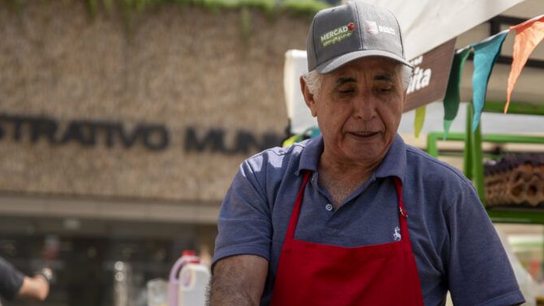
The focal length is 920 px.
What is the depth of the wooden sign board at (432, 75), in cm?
464.5
